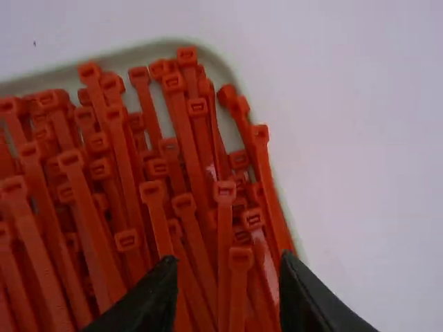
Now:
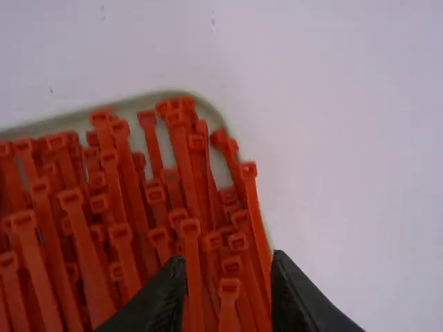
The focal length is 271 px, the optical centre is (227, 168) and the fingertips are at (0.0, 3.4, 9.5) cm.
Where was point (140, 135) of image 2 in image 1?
[133, 96]
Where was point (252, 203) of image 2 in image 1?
[265, 170]
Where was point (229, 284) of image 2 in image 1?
[239, 254]
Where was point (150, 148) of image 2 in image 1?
[145, 111]
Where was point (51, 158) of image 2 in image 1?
[43, 118]
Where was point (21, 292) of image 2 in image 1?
[16, 265]
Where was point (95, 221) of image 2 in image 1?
[96, 188]
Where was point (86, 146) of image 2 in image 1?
[78, 106]
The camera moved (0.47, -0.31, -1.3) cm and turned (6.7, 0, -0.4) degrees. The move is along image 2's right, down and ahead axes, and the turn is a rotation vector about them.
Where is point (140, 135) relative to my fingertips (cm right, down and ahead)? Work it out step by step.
In image 1: (133, 96)
Lens distortion: small
Corrected for the turn = (133, 96) rotated by (-6.7, 0, 0.4) degrees = (136, 128)
Shift in y = 128 - 135 = -7 px, too small to triangulate
Estimated depth ≈ 14.6 cm
Right of the camera = (x - centre x) × depth / focal length = (140 - 227) × 14.6 / 271 = -4.7 cm
Down from the camera = (y - centre y) × depth / focal length = (135 - 168) × 14.6 / 271 = -1.8 cm
Offset = (right, down, depth) - fingertips = (-4.7, -1.8, 14.6) - (0.0, 3.4, 9.5) = (-4.7, -5.2, 5.1) cm
If I closed now, would that point be between the fingertips? no
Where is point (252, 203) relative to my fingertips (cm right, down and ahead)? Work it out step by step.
In image 1: (265, 170)
Lens distortion: small
Corrected for the turn = (265, 170) rotated by (-6.7, 0, 0.4) degrees = (265, 202)
Shift in x = 265 - 252 = 13 px
Pixels from centre = 265 - 227 = 38 px
Depth = (focal length × move right - pixels from centre × move ahead) / shift = (271 × 0.47 - 38 × (-1.3)) / 13 = (127.37 - (-49.4)) / 13 = 176.77 / 13 = 13.6 cm
Right of the camera = (x - centre x) × depth / focal length = (252 - 227) × 13.6 / 271 = 1.3 cm
Down from the camera = (y - centre y) × depth / focal length = (203 - 168) × 13.6 / 271 = 1.8 cm
Offset = (right, down, depth) - fingertips = (1.3, 1.8, 13.6) - (0.0, 3.4, 9.5) = (1.3, -1.6, 4.1) cm
If I closed now, would that point be between the fingertips? no
